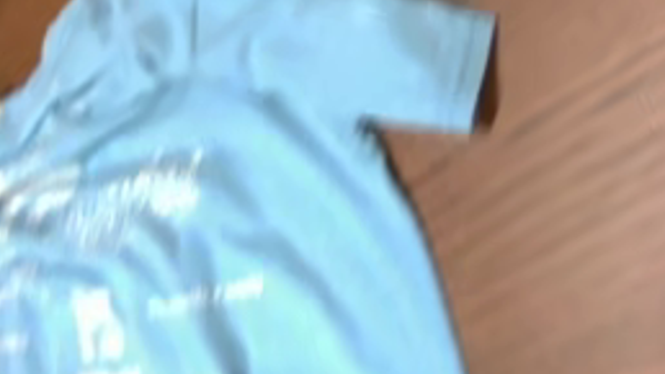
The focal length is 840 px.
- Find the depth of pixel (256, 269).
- About 46.3 centimeters.
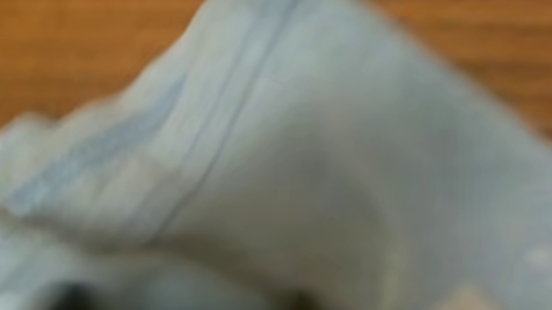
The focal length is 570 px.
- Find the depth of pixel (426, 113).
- About 15.0 centimeters.
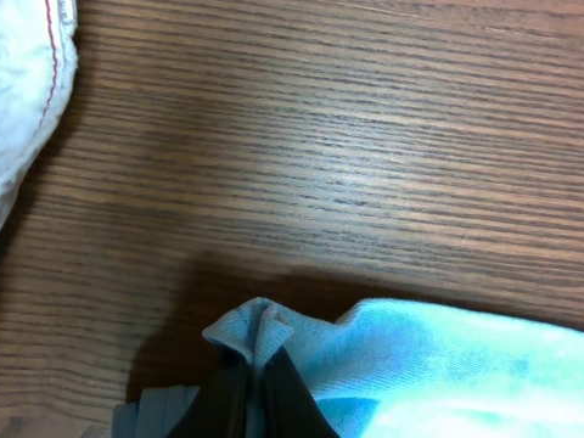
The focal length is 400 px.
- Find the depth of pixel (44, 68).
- About 11.2 centimeters.
